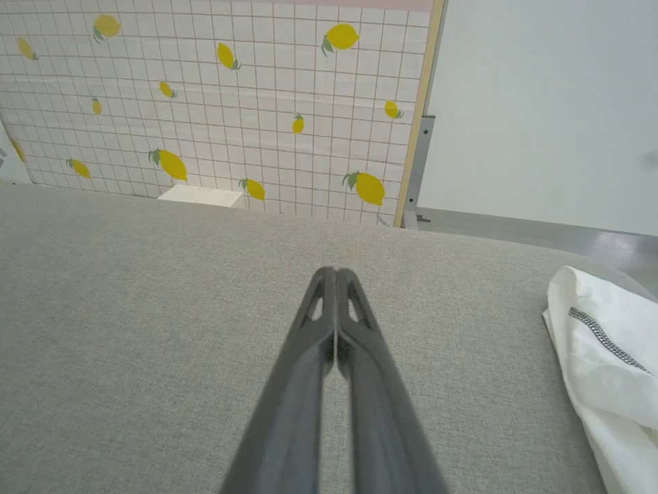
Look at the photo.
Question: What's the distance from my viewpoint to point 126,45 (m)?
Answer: 0.834

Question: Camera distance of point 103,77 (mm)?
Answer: 892

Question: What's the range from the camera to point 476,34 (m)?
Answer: 0.844

